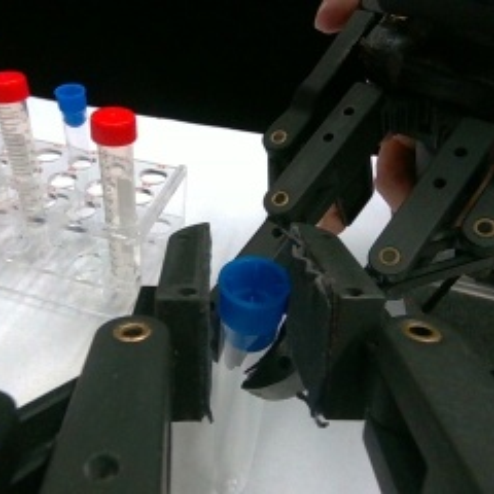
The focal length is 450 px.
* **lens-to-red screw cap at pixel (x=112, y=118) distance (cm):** 20.2
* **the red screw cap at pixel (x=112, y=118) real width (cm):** 1.9
